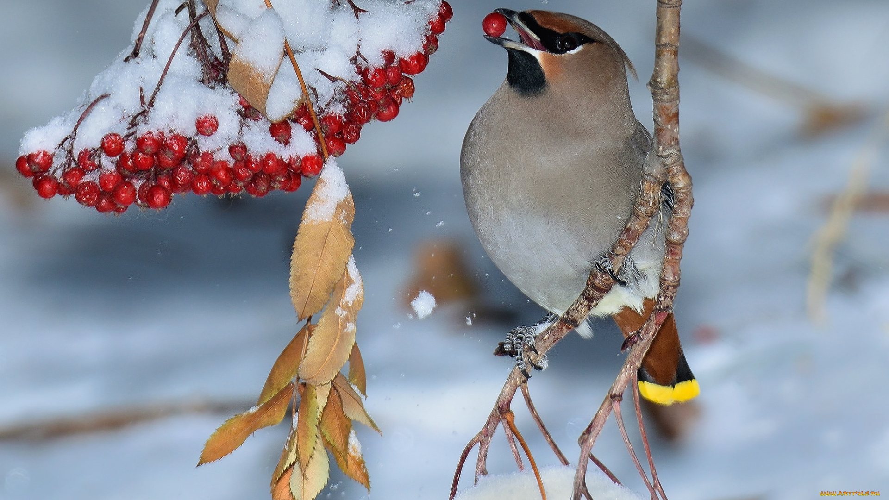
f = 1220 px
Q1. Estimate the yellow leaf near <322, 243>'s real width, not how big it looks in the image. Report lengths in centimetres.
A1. 2.0

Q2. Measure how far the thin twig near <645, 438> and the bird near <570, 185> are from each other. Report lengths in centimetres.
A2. 11.9

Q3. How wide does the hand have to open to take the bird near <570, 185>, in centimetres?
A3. 8.3

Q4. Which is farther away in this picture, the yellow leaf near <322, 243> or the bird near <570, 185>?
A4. bird

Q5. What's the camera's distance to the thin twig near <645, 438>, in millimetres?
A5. 476

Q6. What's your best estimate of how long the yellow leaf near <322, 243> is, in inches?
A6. 2.2

